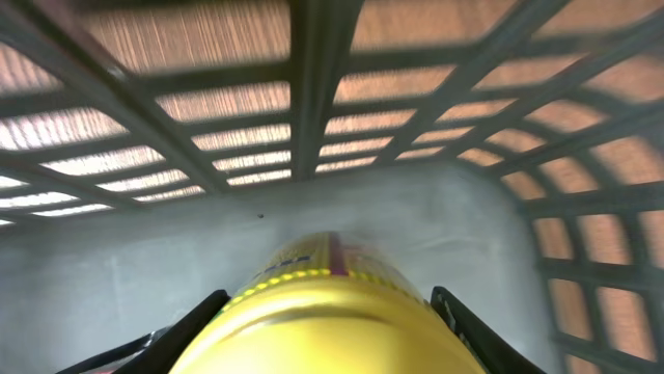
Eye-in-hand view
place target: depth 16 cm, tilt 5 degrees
Q1. Work out how far the basket at x=312, y=83 is from the point at x=342, y=167. In centimetres, please. Answer in JSON.
A1. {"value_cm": 7.7}

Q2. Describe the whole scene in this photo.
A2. A close-up view looks down into a grey plastic basket with slatted, open sides. A rounded yellow item is held between dark gripper fingers at the bottom of the view. A brownish surface shows through the gaps in the basket's sides.

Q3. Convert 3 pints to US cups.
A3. 6 US cups

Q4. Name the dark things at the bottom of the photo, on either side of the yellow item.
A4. Gripper fingers

Q5. Please verify whether the lens is less than 34cm from the point at x=497, y=228. Answer in JSON.
A5. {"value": true}

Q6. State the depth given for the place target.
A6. The depth given for the place target is 16 cm.

Q7. How much greater is the camera distance to the point at x=172, y=282 than to the basket at x=312, y=83, in centimetres? Answer in JSON.
A7. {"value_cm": 8.2}

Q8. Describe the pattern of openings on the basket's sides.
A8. A grid of slots

